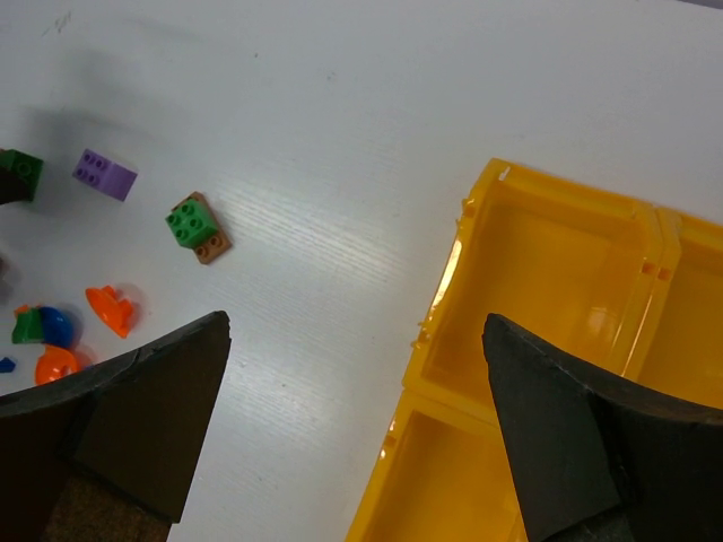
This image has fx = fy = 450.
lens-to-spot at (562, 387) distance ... 8.7 cm
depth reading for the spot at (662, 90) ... 34.7 cm
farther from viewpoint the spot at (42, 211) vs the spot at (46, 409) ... the spot at (42, 211)
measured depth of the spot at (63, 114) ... 46.8 cm
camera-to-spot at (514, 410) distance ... 11.7 cm
